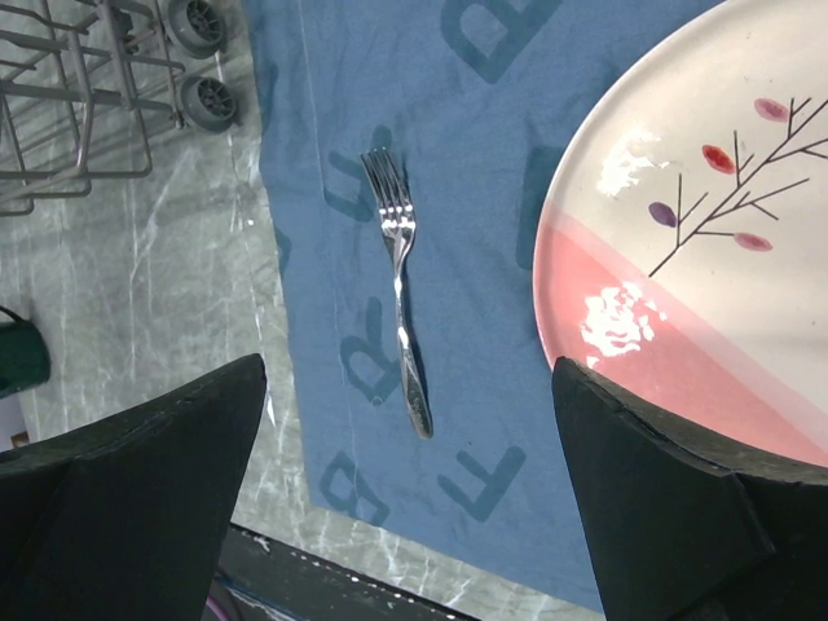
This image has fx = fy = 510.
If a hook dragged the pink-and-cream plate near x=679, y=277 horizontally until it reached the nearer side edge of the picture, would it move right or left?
right
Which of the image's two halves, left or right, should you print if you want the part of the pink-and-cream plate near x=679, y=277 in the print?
right
